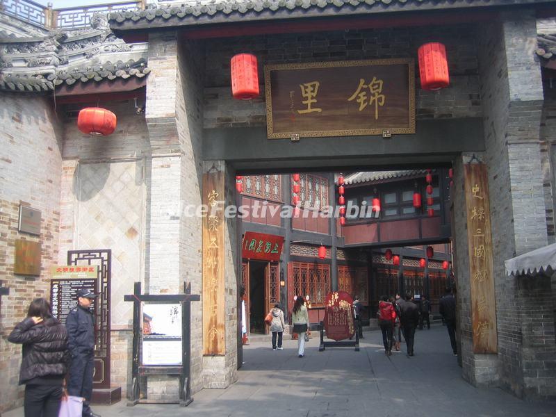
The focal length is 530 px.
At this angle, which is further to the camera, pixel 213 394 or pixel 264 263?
pixel 264 263

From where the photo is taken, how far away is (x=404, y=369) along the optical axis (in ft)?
34.7

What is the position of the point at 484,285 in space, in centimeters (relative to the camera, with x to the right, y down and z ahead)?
(325, 122, 829)

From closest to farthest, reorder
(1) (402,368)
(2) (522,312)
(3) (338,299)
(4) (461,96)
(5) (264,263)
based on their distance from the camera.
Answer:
(2) (522,312)
(4) (461,96)
(1) (402,368)
(3) (338,299)
(5) (264,263)

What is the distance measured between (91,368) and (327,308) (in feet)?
28.1

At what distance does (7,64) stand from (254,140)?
463 cm

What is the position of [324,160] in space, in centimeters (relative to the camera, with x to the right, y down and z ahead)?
(81, -85, 924)

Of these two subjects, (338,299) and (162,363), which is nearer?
(162,363)

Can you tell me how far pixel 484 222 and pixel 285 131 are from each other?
358 cm

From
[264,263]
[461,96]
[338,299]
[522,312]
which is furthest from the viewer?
[264,263]

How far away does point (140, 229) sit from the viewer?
855 centimetres

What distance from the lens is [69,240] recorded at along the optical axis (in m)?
8.72

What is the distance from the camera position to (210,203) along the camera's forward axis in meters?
9.09

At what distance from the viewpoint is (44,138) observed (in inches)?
336

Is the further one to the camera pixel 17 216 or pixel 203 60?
pixel 203 60

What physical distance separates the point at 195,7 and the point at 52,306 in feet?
16.2

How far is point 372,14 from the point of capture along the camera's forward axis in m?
7.67

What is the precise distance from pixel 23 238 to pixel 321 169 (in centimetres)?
527

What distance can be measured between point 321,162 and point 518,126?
3340mm

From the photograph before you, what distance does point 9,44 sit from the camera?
1249 centimetres

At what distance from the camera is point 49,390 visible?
4.95 m

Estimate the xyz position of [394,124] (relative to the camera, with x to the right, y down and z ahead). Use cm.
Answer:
(195, -140, 880)

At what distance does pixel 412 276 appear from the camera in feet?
88.3
